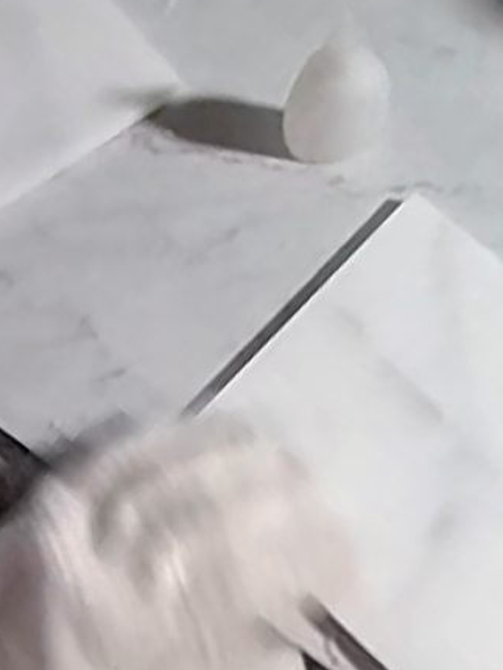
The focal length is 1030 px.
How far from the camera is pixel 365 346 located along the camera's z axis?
0.42 meters

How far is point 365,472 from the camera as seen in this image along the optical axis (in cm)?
39.9

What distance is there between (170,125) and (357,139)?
0.286 feet

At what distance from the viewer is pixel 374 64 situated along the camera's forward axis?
0.40 meters

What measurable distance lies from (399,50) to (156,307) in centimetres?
16.6

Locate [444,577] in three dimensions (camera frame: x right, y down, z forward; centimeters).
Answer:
(7.1, 8.9, 38.7)

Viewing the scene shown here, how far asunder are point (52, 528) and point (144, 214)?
0.16m

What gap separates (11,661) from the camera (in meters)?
0.32

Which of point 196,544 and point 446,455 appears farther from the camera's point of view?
point 446,455

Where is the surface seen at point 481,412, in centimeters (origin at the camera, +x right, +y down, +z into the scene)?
(9.1, 3.0, 40.9)

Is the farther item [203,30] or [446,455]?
[203,30]

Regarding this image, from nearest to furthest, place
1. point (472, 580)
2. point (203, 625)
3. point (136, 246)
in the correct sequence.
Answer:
point (203, 625) < point (472, 580) < point (136, 246)

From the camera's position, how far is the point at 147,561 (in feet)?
1.07

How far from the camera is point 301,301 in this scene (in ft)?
1.41

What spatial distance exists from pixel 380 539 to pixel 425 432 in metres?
0.05

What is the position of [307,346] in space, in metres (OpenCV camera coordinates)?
(0.023, 0.004, 0.416)

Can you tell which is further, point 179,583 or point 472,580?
point 472,580

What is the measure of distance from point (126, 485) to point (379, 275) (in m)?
0.14

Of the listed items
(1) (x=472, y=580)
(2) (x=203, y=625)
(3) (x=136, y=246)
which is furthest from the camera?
(3) (x=136, y=246)

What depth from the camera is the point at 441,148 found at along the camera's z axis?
0.45 meters

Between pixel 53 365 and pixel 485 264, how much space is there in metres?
0.18

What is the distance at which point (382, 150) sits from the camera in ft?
1.49

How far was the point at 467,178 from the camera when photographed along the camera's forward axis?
45.0cm
